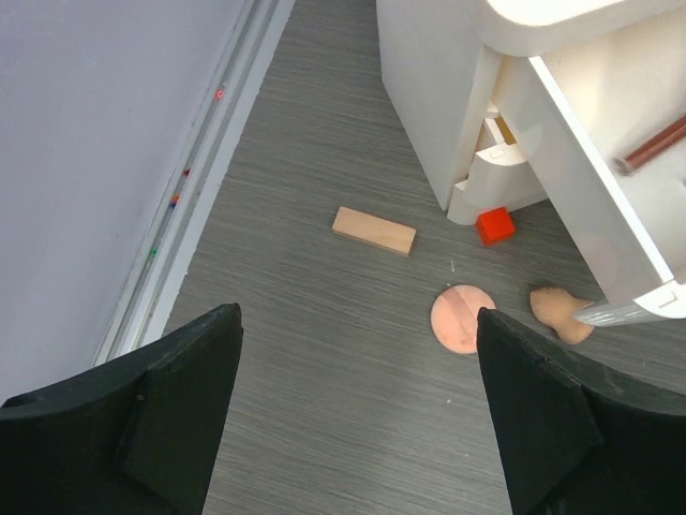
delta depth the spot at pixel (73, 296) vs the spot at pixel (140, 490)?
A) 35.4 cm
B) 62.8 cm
A
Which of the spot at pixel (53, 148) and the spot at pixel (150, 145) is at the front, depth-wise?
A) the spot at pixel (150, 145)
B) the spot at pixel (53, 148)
B
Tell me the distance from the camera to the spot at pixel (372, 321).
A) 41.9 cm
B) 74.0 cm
A
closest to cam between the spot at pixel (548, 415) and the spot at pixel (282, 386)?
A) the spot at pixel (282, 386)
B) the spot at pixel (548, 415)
B
